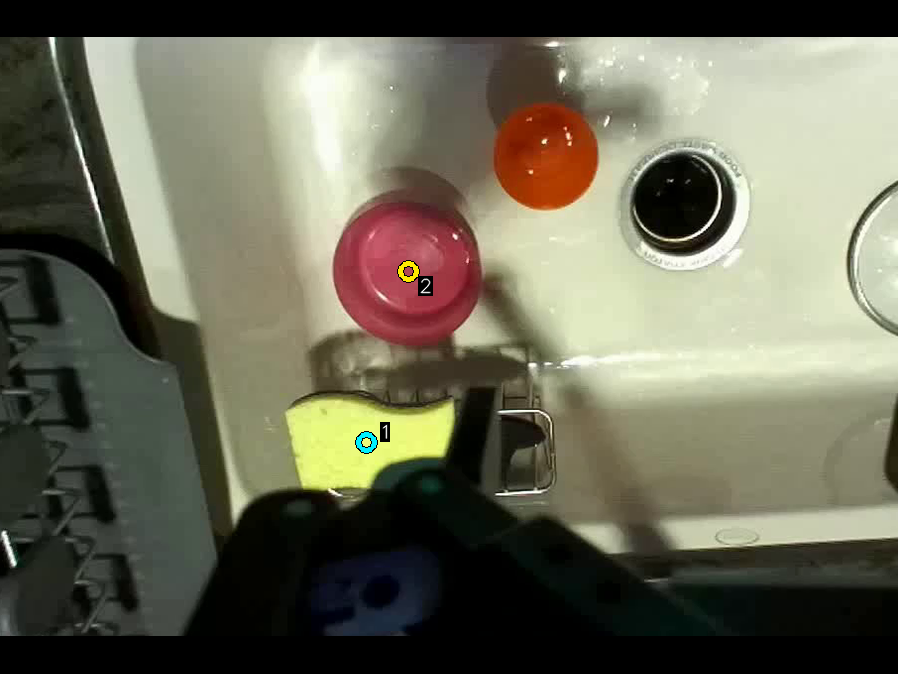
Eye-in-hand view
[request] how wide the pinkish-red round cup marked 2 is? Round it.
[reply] In reality, the pinkish-red round cup marked 2 is 12 centimetres wide.
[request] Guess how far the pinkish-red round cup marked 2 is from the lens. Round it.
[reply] The pinkish-red round cup marked 2 appears at a camera distance of 63 centimetres.
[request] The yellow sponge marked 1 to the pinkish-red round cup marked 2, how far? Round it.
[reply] Straight-line distance, the yellow sponge marked 1 to the pinkish-red round cup marked 2: 19 centimetres.
